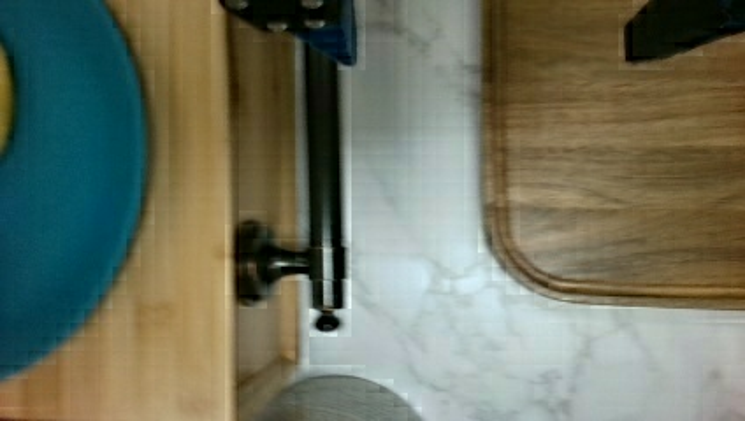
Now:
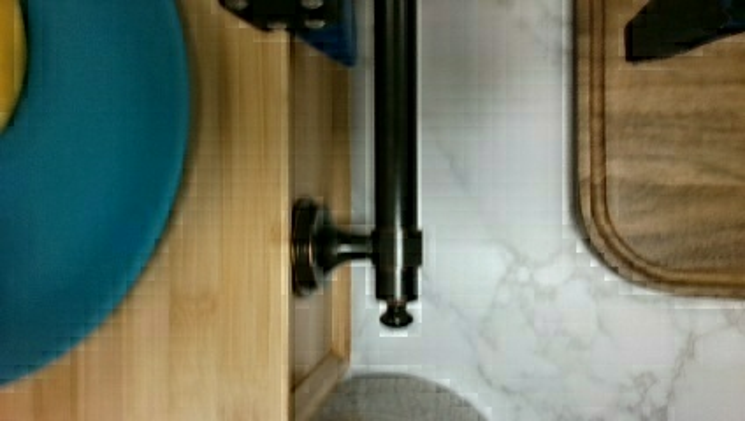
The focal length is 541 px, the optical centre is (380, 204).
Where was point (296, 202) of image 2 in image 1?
[239, 225]
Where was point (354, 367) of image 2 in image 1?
[302, 370]
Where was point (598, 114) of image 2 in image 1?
[500, 149]
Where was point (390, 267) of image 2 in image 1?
[320, 280]
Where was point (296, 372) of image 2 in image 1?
[240, 372]
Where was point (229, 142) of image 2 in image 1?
[182, 181]
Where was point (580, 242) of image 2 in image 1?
[492, 257]
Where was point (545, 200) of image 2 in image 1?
[462, 222]
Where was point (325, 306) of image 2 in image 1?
[272, 316]
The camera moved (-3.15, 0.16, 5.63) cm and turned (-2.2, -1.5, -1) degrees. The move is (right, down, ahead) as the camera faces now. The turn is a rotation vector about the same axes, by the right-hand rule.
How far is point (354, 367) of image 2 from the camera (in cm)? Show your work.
Match in image 1: (302, 370)
Lens distortion: small
Without the rotation = (302, 370) rotated by (2.2, 1.5, 1) degrees = (315, 346)
Disparity in x = 315 - 354 = -39 px
Pixels from centre = 315 - 380 = -65 px
Depth = (focal length * move right - pixels from centre * move ahead) / disparity = (541 * (-3.15) - (-65) * 5.63) / (-39) = (-1704.15 - (-365.95)) / (-39) = -1338.2 / (-39) = 34.3 cm
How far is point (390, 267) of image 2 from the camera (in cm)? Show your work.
Match in image 1: (320, 280)
Lens distortion: small
Without the rotation = (320, 280) rotated by (2.2, 1.5, 1) degrees = (333, 258)
Disparity in x = 333 - 390 = -57 px
Pixels from centre = 333 - 380 = -47 px
Depth = (focal length * move right - pixels from centre * move ahead) / disparity = (541 * (-3.15) - (-47) * 5.63) / (-57) = (-1704.15 - (-264.61)) / (-57) = -1439.54 / (-57) = 25.3 cm
